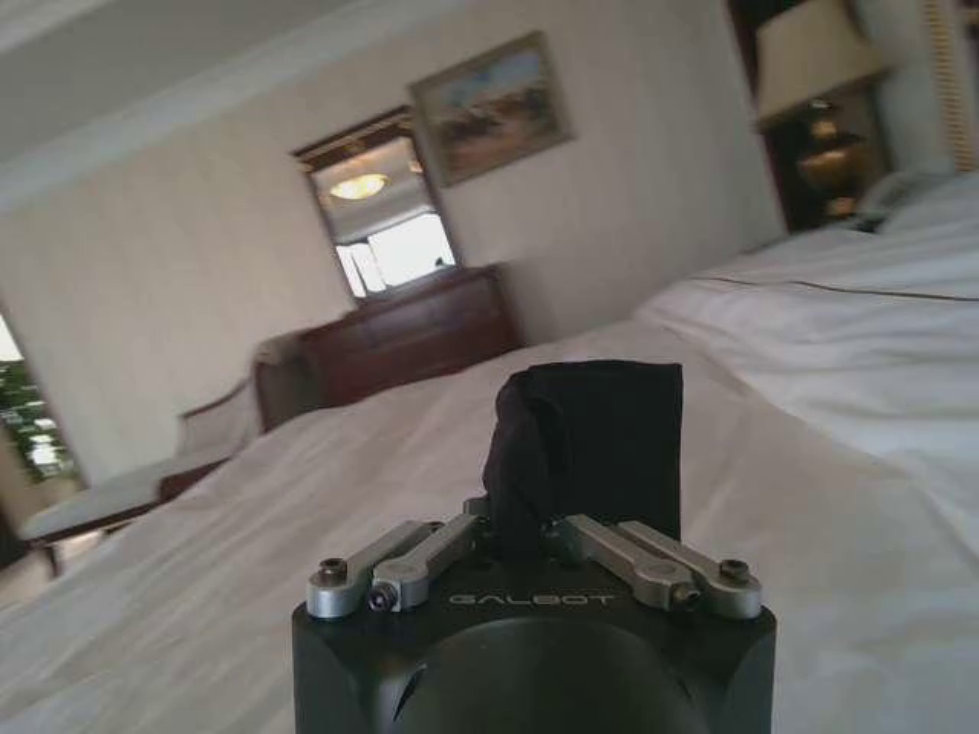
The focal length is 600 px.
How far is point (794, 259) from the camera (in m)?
1.037
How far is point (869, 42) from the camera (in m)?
2.036
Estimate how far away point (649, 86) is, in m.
3.242
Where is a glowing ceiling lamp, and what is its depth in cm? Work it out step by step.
Location: (361, 187)
Edges: (334, 196), (388, 178)
Span in the image = sqrt((388 - 334)^2 + (196 - 178)^2) = 57 px
Actual span: about 33.9 cm
Depth = focal length * actual span / span in the image = 600 * 33.9 / 57 = 356.8 cm
